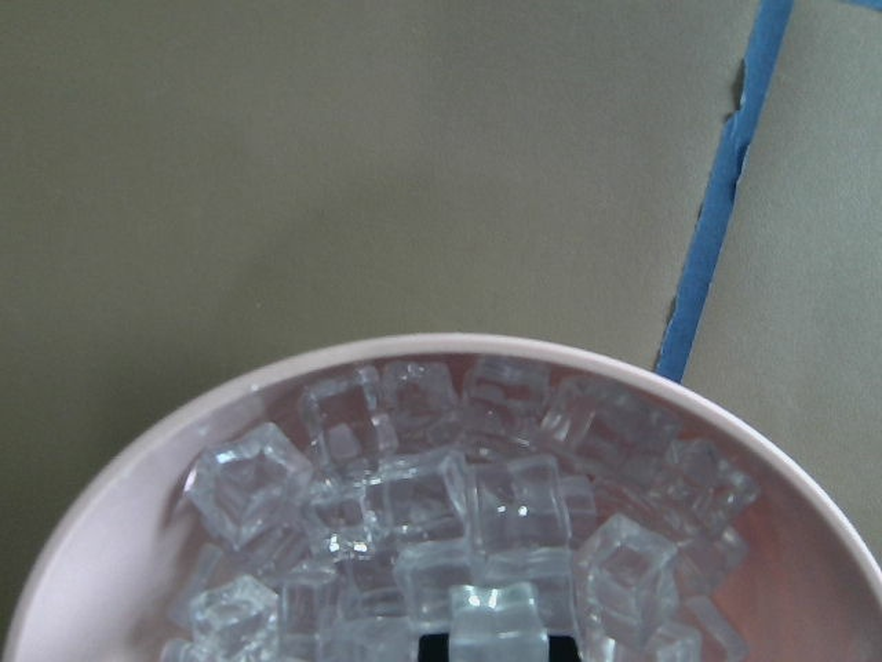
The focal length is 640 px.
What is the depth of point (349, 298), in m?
0.223
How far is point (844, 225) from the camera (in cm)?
21.2
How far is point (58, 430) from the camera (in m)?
0.234
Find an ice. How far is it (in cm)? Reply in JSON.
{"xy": [498, 624], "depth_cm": 14.5}
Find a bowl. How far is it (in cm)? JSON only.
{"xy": [804, 599], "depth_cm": 15.7}
